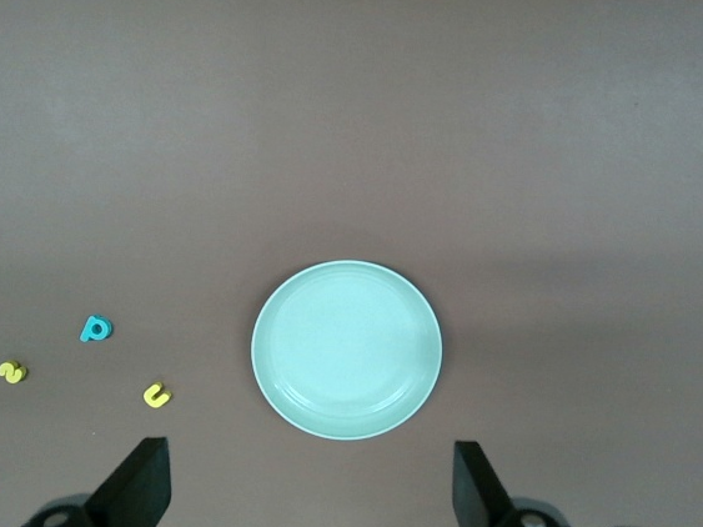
[INFO] spatial distance the surface at (597, 493) to the green plate at (347, 347) (m): 0.347
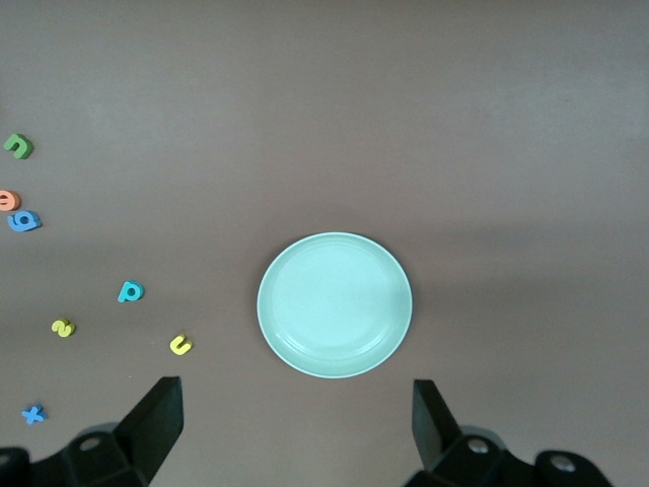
[INFO] spatial distance the surface at (245, 186) to the green plate at (335, 303) (m): 0.191
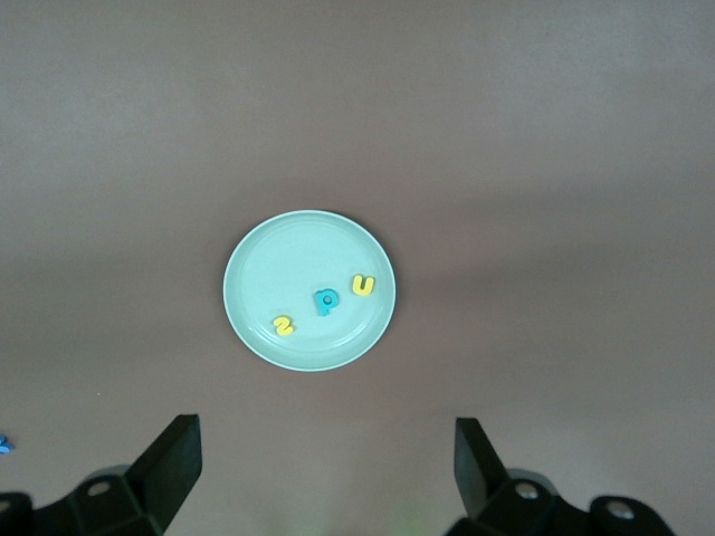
[INFO] spatial distance the green plate at (302, 257) to the surface at (366, 341) (m): 0.129
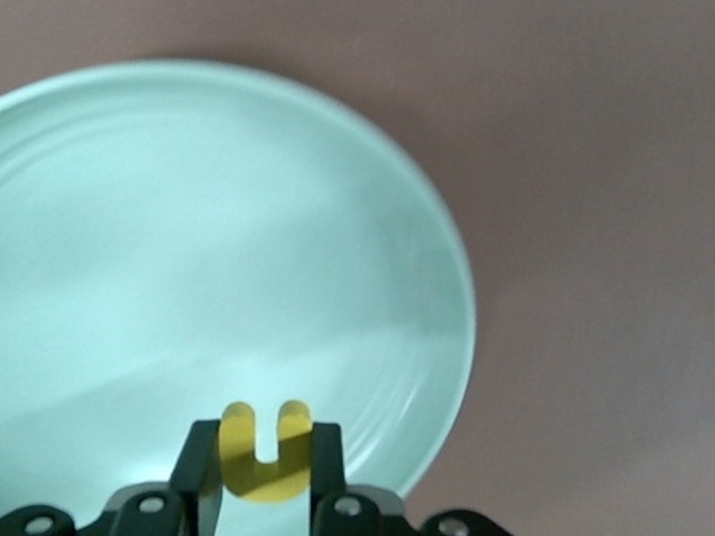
[INFO] spatial distance the plate at (113, 282) to the surface at (316, 152) (m): 0.077
